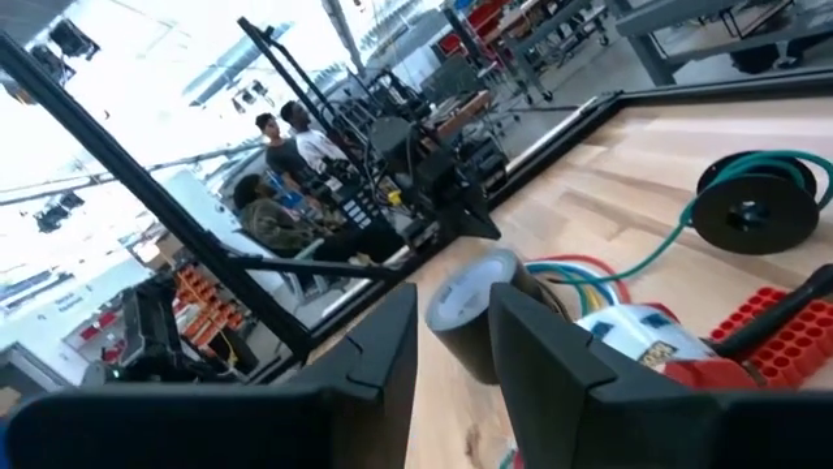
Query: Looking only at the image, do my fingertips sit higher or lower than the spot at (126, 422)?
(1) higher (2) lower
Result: (1) higher
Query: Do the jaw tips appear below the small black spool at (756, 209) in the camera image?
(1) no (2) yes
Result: (2) yes
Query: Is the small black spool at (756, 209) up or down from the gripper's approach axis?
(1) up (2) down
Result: (2) down
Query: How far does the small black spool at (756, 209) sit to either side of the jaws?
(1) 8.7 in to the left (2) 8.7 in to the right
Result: (2) 8.7 in to the right
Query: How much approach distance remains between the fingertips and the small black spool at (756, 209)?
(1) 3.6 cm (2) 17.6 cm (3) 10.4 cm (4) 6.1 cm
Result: (2) 17.6 cm
